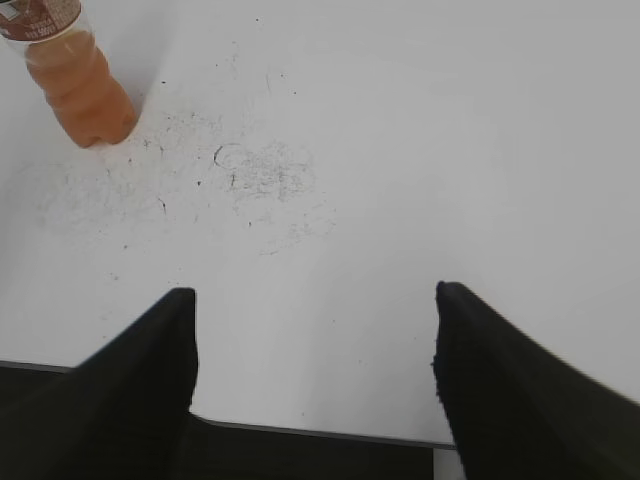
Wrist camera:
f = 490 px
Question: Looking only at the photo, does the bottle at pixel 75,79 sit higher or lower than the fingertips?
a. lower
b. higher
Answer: b

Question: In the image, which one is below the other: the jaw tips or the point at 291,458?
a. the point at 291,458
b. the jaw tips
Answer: a

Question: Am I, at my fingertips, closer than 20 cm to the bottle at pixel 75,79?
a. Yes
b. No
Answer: b

